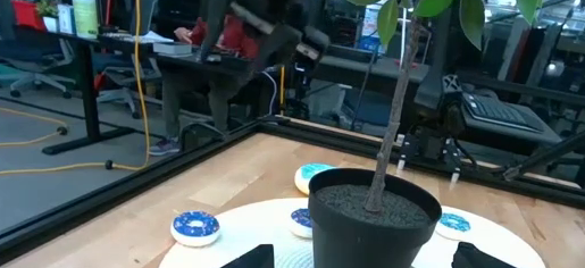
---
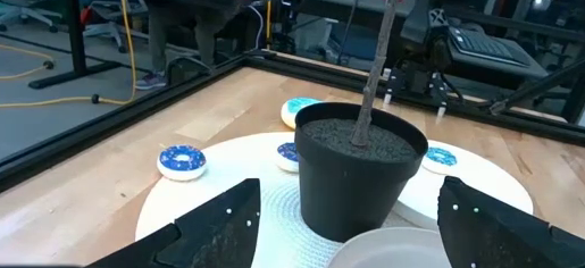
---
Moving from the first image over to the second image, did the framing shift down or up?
down
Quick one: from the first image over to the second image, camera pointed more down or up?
down
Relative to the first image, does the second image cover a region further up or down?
down
